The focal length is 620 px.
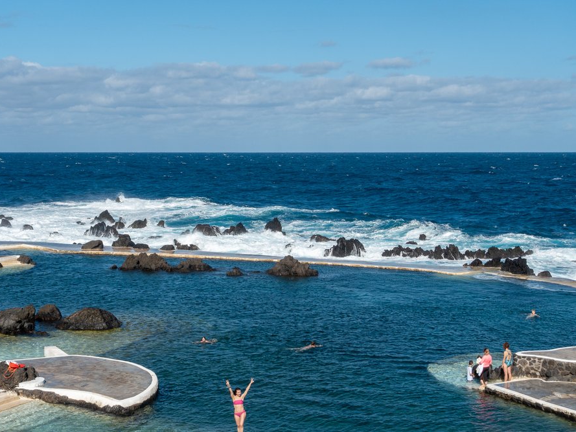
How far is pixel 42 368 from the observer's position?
28.3 metres

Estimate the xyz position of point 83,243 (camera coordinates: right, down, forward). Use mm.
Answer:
(-22696, 3094, 68996)

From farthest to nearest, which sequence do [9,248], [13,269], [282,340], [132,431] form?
1. [9,248]
2. [13,269]
3. [282,340]
4. [132,431]

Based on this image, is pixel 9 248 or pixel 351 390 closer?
pixel 351 390

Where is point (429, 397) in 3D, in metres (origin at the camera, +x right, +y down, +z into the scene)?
(6.14, 7.85, 27.00)

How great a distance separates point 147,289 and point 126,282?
3.24 meters

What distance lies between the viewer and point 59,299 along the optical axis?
43284 mm

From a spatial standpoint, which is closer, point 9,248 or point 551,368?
point 551,368

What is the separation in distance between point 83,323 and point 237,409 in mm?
17065

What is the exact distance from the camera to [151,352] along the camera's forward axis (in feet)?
106

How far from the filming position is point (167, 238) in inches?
2883

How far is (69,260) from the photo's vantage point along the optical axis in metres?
58.4

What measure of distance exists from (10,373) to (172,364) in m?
7.49

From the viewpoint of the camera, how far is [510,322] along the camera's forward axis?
125 ft

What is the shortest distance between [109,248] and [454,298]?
3769 centimetres

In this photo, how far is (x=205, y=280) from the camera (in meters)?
50.4

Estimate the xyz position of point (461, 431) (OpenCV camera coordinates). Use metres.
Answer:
(6.62, 8.20, 23.80)

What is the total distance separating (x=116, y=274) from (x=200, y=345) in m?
21.6

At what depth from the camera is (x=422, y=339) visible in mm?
34856

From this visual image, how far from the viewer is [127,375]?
27600mm

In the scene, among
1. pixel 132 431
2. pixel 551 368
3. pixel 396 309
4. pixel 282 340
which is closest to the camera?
pixel 132 431

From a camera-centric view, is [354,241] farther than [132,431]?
Yes

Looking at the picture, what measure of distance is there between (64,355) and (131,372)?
448cm
